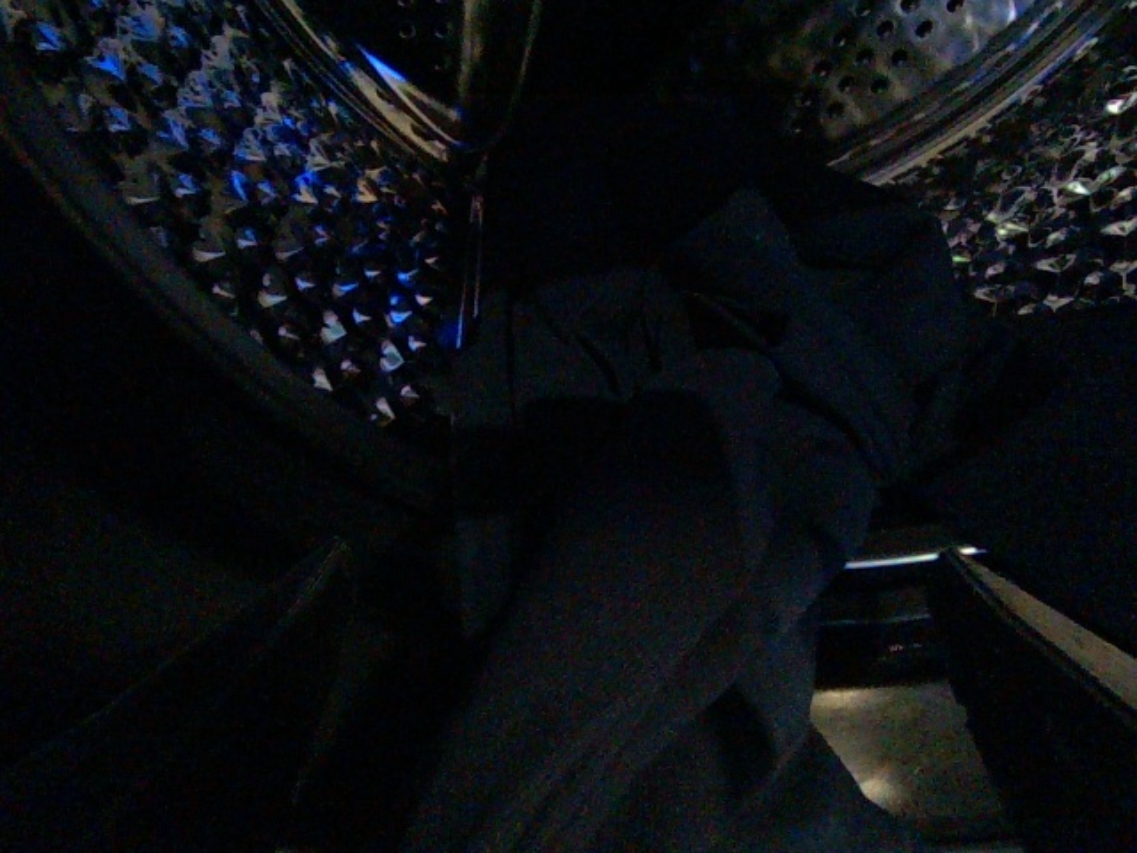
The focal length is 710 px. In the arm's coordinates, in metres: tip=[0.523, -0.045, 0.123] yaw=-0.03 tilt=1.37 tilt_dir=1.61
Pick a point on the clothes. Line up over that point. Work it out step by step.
Clothes: pixel (711, 464)
Spot straight below the gripper: (678, 666)
Gap right in the image ~ 0.011 m
Gap up in the image ~ 0.051 m
Image right, in the arm's axes = (cos(yaw), sin(yaw)) = (cos(-0.03), sin(-0.03)) = (1.000, -0.030)
Image up, in the arm's axes = (-sin(yaw), cos(yaw)) = (0.030, 1.000)
Move = gap right * image right + gap up * image up = 0.011 * (1.000, -0.030) + 0.051 * (0.030, 1.000) = (0.013, 0.051) m
New position = tip + move = (0.523, -0.045) + (0.013, 0.051) = (0.536, 0.006) m
Length of the move = sqrt(0.013**2 + 0.051**2) = 0.053 m
Lined up already (within 0.02 m)? 0.053 >= 0.02, so no
